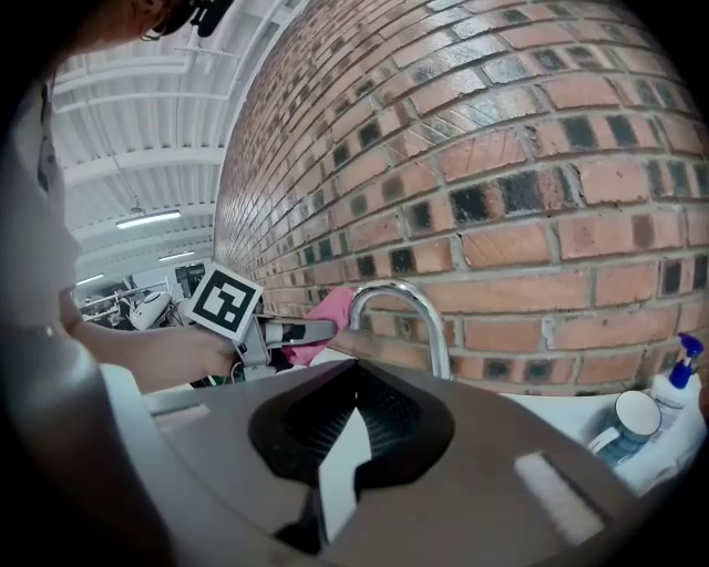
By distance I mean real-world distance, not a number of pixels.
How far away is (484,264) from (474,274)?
0.062 feet

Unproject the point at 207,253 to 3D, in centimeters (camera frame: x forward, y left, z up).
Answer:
(417.2, 466.1, 82.8)

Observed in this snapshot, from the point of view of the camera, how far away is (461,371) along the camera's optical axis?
0.23m

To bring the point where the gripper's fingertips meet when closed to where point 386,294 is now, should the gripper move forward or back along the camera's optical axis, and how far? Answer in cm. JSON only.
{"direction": "forward", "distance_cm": 9.6}

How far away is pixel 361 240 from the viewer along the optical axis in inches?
12.58

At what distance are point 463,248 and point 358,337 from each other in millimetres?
299

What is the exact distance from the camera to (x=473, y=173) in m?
0.17

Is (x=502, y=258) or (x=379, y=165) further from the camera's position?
(x=379, y=165)

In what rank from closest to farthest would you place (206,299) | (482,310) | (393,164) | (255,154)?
(206,299) → (482,310) → (393,164) → (255,154)

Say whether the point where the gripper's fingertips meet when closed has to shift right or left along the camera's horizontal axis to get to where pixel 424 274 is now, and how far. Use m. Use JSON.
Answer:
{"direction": "right", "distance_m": 0.113}

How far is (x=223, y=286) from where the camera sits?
14.7 cm

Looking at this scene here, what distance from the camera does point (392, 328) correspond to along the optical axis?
316 mm

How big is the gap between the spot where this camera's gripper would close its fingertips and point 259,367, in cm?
12.8

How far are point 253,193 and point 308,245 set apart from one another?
56.8 cm

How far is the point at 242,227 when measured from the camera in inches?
37.74

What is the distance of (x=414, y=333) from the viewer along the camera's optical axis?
11.21 inches

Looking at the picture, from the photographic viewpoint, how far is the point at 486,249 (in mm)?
182

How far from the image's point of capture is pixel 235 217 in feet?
3.52

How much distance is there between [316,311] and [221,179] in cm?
242.8

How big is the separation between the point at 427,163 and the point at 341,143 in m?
0.20

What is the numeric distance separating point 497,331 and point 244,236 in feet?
4.11

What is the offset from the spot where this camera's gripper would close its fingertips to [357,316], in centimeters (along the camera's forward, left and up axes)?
(14.0, -0.8, -0.2)

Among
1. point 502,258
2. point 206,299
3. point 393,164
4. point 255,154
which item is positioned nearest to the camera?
point 206,299

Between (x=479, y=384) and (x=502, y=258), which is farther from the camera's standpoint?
(x=479, y=384)

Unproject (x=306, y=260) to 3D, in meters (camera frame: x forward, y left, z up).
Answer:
(0.474, 0.147, 0.055)

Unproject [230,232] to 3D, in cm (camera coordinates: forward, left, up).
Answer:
(129.6, 115.8, 43.8)
